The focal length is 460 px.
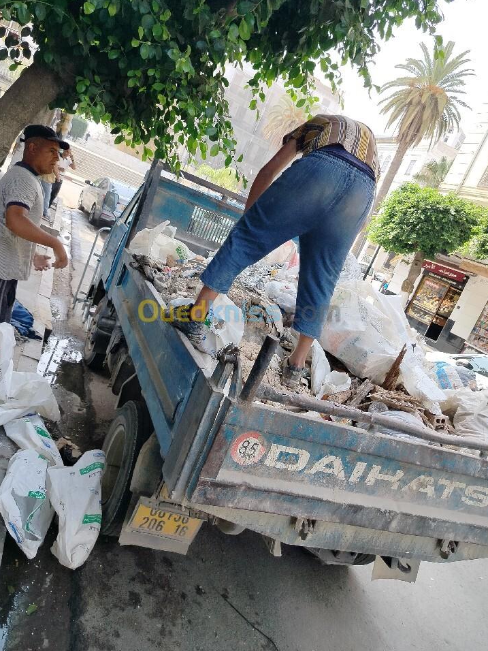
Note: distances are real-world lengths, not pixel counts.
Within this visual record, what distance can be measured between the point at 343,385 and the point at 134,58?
2.11m

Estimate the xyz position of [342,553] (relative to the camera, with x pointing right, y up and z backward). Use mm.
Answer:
(595, -1383, -2844)

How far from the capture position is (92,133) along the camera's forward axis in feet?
142

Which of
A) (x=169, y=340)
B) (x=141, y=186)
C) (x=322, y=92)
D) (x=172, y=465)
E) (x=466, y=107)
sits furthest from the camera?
(x=322, y=92)

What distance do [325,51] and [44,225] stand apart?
712 centimetres

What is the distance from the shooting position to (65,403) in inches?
156

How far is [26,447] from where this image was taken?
2.62 meters

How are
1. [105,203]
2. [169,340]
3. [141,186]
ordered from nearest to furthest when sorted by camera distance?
[169,340]
[141,186]
[105,203]

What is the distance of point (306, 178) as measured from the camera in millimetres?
2210

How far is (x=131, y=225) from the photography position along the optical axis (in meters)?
4.07

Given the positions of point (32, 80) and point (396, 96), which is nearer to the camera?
point (32, 80)

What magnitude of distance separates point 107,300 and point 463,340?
51.7ft

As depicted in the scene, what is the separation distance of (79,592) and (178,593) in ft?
1.81

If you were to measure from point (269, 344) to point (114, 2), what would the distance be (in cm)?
175

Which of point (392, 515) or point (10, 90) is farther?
point (10, 90)

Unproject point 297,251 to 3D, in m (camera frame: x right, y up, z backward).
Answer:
(0.53, 0.75, -4.61)

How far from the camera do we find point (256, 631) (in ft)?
8.39

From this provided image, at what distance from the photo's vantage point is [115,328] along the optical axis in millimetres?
3826

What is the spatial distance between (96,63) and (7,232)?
3.95 ft

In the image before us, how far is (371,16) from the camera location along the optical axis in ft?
8.64

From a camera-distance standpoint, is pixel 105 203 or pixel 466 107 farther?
pixel 466 107

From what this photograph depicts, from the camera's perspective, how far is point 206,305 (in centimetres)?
225

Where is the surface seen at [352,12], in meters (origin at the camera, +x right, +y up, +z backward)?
(0.57, 1.63, -2.35)
